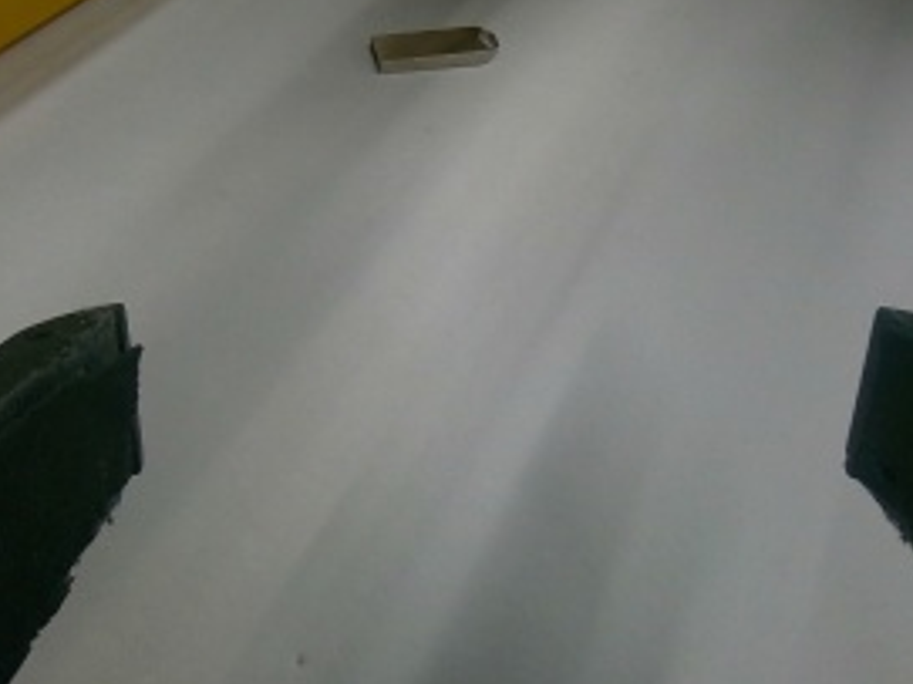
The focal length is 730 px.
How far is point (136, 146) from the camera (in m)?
0.19
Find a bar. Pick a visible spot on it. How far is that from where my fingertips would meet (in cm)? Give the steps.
Where the fingertips would meet: at (490, 332), depth ≈ 11.4 cm
Bar: at (432, 52), depth ≈ 21.9 cm
Ahead = object depth - fingertip depth = 21.9 - 11.4 = 10.5 cm
Right of the fingertips ≈ -0.8 cm
Down from the fingertips ≈ -7.7 cm
Distance = √(ahead² + right² + down²) = √(10.5² + (-0.8)² + (-7.7)²) = 13.0 cm
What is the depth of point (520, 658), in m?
0.13
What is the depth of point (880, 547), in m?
0.15
